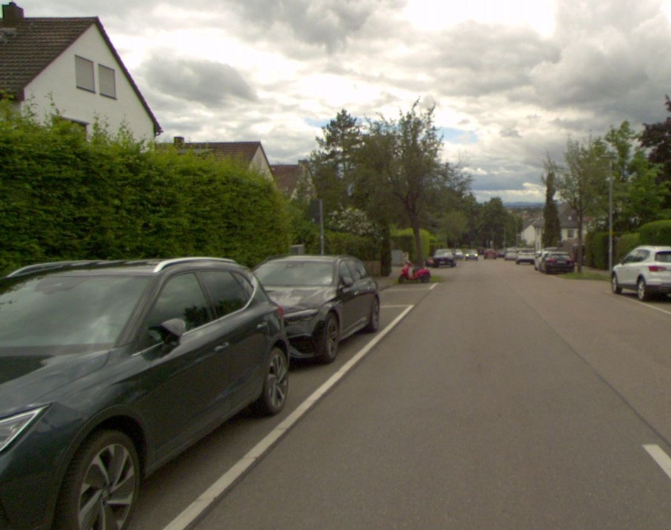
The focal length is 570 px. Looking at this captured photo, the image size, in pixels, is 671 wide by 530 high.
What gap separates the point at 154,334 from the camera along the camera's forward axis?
5.89 m

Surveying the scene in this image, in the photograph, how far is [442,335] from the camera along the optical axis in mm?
10902

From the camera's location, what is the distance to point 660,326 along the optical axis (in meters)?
10.6

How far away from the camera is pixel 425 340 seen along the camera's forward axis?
10.3 m

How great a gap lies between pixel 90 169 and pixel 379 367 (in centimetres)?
473

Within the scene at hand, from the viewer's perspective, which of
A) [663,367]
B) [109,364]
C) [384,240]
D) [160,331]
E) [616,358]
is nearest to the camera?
[109,364]

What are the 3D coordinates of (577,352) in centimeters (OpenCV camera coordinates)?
(385, 140, 846)

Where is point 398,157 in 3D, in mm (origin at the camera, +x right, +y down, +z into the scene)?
(3460, -5550, 29361)

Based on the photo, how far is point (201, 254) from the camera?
481 inches

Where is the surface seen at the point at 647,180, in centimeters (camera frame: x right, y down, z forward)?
(2092, -567, 3446)

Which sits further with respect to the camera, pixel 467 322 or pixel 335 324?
pixel 467 322

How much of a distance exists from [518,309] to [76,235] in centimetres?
1016

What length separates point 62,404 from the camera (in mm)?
3403

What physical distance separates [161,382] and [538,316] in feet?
35.5

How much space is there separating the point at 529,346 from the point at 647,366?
2.27m

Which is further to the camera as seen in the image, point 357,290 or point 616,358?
point 357,290

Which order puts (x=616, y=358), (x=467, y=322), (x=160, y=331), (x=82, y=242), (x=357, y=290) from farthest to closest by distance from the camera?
(x=467, y=322), (x=357, y=290), (x=82, y=242), (x=616, y=358), (x=160, y=331)

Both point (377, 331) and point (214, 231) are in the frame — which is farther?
point (214, 231)

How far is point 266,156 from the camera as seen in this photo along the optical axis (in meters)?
53.6

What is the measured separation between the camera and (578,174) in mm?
28308

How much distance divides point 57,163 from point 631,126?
129 ft

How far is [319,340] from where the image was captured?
303 inches

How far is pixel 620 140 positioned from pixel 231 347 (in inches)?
1538
